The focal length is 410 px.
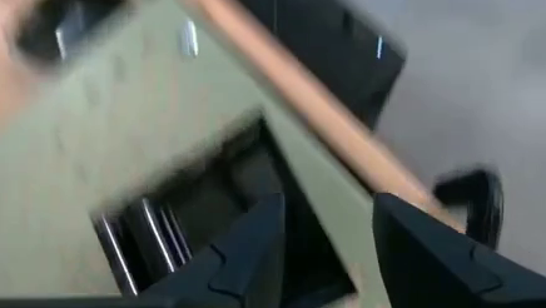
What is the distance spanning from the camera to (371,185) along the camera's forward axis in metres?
0.29

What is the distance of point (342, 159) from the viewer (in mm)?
292

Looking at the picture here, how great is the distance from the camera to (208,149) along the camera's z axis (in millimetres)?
163

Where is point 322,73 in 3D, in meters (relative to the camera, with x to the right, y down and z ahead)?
(0.086, -0.139, 0.691)

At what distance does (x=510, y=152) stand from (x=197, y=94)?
1.18m

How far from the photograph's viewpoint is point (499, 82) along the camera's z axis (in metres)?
1.15

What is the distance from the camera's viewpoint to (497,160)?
111.0cm

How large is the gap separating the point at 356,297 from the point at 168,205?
0.252 ft

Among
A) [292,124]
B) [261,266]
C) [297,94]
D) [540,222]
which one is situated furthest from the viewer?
[540,222]

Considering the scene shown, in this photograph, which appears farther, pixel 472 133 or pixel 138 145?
pixel 472 133

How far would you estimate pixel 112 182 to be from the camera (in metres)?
0.17

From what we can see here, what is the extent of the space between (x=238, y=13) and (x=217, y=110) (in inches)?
8.23

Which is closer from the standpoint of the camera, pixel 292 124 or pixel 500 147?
pixel 292 124

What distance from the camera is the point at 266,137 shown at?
0.512 ft

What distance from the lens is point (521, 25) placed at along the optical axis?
1.17 m

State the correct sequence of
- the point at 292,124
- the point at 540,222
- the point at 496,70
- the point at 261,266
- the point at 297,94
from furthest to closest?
the point at 496,70 > the point at 540,222 > the point at 297,94 > the point at 292,124 > the point at 261,266

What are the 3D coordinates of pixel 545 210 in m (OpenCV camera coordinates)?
(0.748, 0.157, 1.072)

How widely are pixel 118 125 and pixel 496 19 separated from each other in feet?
4.34

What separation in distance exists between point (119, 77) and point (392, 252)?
5.44 inches

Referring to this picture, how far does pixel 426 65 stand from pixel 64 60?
3.517ft

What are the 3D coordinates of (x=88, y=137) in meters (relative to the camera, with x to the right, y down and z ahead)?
(-0.077, -0.007, 0.173)

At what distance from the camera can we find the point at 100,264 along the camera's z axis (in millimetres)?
162
